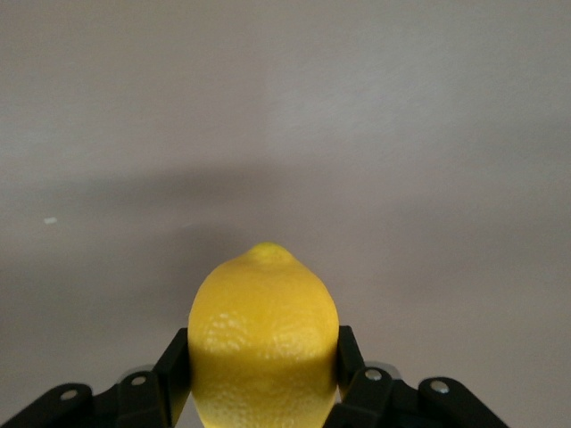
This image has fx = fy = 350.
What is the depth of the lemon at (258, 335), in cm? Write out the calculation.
Actual size ≈ 6.3 cm
Opposite edges: (188, 335), (337, 335)
Size in the image = 337 − 188 = 149 px
Depth = focal length × actual size / size in the image = 350 × 6.3 / 149 = 14.8 cm
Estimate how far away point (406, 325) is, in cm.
31.4
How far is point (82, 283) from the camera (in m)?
0.304
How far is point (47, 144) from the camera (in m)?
0.279
